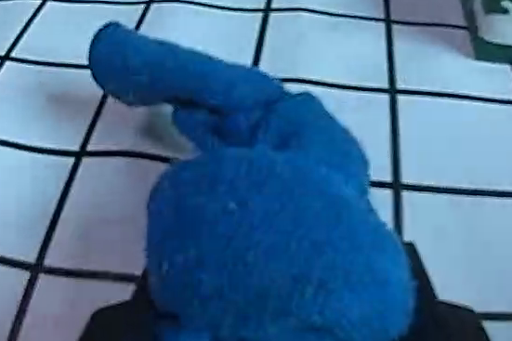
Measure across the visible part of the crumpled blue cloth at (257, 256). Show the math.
True size ≈ 4.4 cm
Endpoints: (145, 262), (404, 250)
Size in pixels = sqrt((404 - 145)^2 + (262 - 250)^2) = 259 px
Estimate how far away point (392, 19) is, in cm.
20.4
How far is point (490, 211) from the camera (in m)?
0.145
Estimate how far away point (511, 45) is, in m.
0.182
